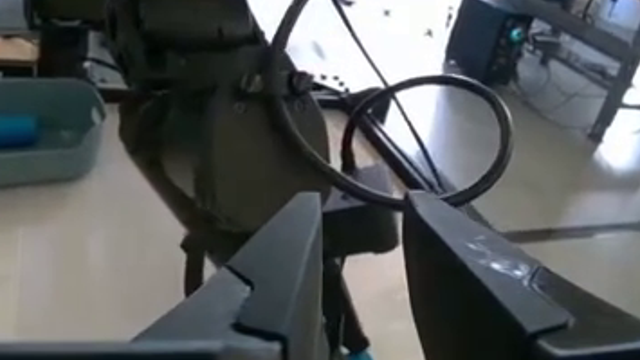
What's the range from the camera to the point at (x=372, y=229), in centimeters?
33
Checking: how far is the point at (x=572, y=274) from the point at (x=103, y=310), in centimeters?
190
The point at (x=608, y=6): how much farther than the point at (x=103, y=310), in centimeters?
286
